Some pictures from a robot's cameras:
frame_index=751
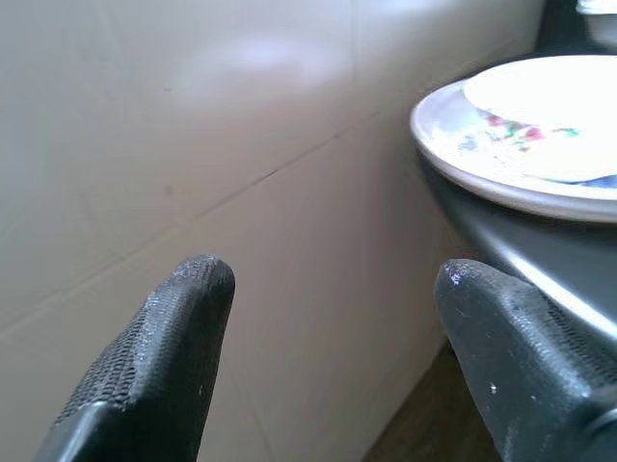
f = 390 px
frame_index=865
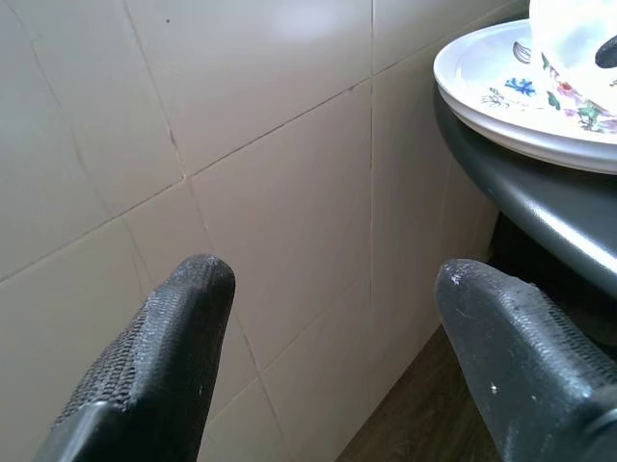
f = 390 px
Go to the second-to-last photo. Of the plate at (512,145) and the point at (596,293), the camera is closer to the point at (596,293).
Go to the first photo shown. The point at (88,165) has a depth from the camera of 21.0 centimeters.
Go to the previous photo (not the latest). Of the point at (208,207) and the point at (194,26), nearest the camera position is the point at (194,26).
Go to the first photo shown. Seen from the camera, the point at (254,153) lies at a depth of 30.0 centimeters.
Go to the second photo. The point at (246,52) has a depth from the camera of 23.7 centimeters.
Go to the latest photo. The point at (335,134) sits 33.6 centimeters from the camera.
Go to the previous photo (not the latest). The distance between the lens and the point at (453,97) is 34.7 centimeters.
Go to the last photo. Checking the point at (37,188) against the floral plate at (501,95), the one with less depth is the point at (37,188).
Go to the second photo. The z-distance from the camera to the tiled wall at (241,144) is 26.3 centimeters.
